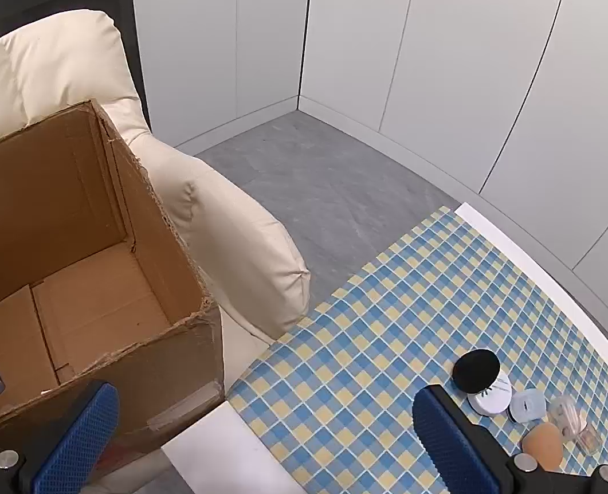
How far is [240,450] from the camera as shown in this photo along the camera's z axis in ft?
0.895

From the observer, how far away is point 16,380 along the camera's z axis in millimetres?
291

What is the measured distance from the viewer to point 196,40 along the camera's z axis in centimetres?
102.8

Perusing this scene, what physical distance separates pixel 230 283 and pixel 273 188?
926mm

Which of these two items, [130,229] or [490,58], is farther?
[490,58]

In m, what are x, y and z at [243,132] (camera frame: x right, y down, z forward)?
(-0.262, -0.527, 1.527)

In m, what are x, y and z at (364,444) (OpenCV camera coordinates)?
(0.061, 0.180, 0.286)

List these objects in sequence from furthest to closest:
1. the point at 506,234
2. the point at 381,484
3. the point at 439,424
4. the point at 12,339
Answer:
the point at 506,234 → the point at 12,339 → the point at 381,484 → the point at 439,424

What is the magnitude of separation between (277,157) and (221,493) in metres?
1.322

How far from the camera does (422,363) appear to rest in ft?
1.150

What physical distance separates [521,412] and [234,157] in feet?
4.353

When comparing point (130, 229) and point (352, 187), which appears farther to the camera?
point (352, 187)

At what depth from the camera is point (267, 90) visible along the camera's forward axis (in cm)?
144.9

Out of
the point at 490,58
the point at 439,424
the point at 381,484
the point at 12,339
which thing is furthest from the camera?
the point at 490,58

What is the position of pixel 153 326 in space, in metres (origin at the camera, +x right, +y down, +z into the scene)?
(-0.170, 0.089, 0.365)

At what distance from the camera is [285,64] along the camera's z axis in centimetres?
141.3

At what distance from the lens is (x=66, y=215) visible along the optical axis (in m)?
0.361

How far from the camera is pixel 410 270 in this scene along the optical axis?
17.37 inches

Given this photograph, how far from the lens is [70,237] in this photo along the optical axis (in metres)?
0.383

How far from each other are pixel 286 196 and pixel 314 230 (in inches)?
7.56

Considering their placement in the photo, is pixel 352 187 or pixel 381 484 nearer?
pixel 381 484

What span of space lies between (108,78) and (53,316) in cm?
35.9

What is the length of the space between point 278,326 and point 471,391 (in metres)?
0.226
